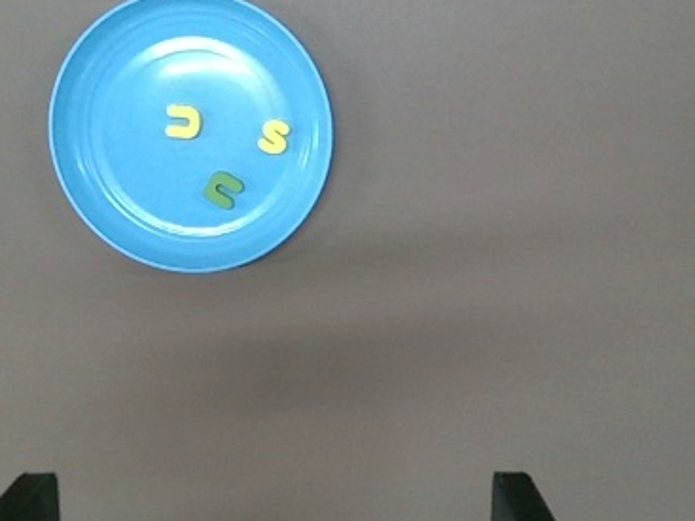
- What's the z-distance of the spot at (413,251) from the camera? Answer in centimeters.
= 55.1
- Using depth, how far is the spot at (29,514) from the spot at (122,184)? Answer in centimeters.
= 41.3
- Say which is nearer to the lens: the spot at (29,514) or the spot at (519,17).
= spot at (29,514)
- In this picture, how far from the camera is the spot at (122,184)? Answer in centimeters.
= 52.4
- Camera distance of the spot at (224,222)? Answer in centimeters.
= 53.4
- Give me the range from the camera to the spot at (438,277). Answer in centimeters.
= 55.7
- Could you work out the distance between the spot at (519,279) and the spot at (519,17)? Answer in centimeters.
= 19.2
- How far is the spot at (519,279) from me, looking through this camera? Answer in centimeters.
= 56.0
